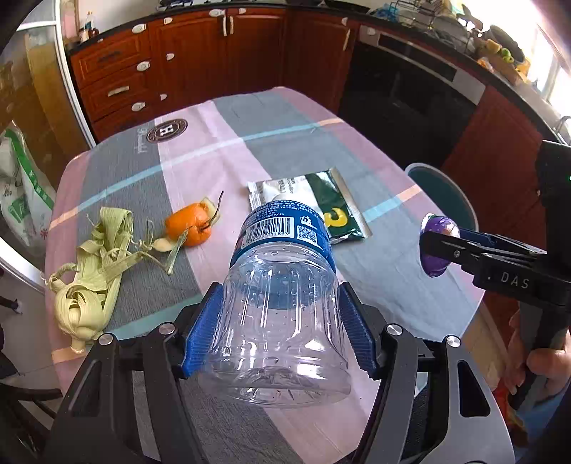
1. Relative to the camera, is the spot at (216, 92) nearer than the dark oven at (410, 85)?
No.
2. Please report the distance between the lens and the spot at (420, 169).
About 43.0 centimetres.
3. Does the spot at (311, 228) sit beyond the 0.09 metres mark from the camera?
Yes.
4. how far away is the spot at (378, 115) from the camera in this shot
About 80.7 centimetres.
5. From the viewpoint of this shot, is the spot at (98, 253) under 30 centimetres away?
Yes.
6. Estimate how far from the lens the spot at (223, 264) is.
About 20.8 centimetres.
